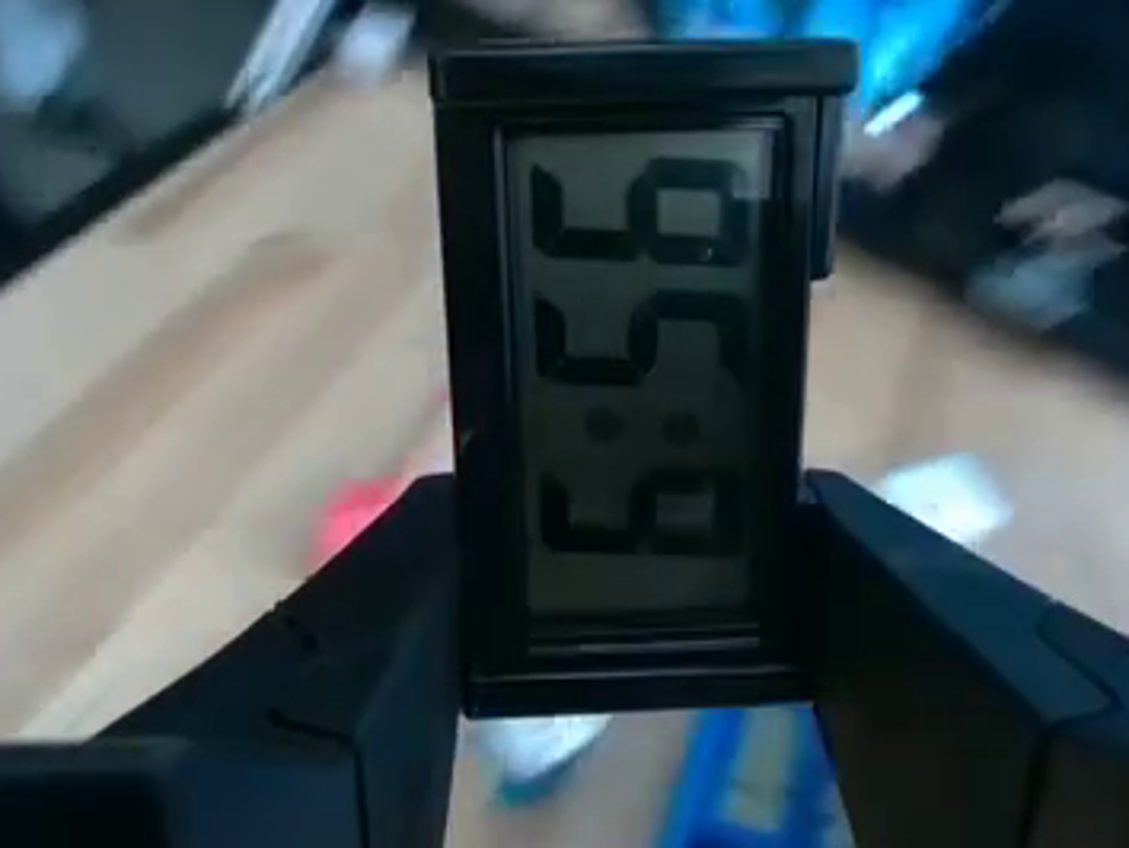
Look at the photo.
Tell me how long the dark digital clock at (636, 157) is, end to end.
About 5.7 centimetres
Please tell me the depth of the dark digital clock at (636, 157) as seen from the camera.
About 8.8 centimetres
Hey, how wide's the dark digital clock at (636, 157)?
About 3.1 centimetres
